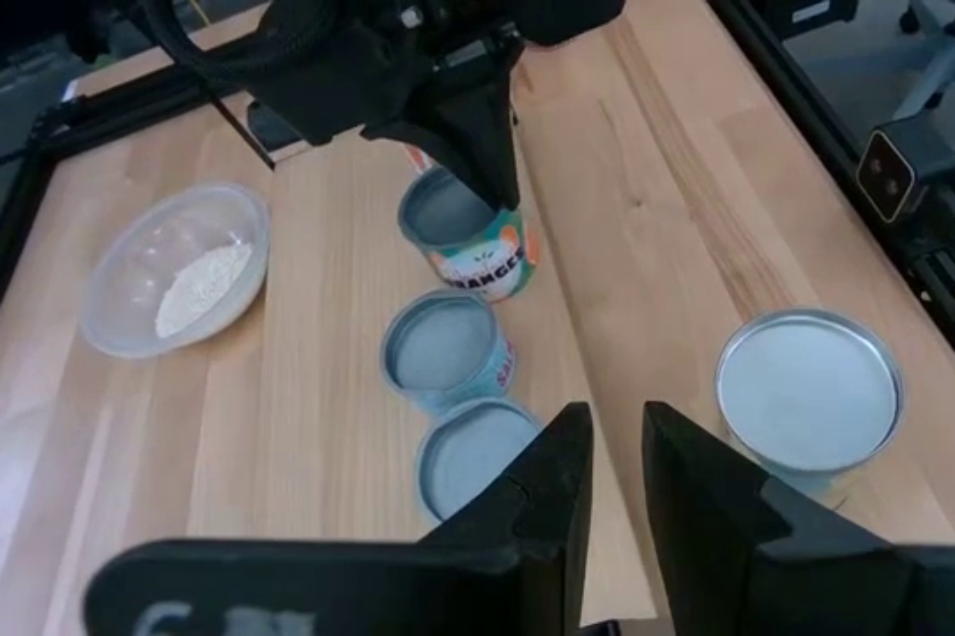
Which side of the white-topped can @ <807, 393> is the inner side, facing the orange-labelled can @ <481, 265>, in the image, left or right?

left

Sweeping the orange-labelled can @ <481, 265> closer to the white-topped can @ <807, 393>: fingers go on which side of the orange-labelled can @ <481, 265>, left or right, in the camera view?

left

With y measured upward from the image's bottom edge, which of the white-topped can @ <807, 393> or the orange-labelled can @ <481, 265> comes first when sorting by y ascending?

the white-topped can

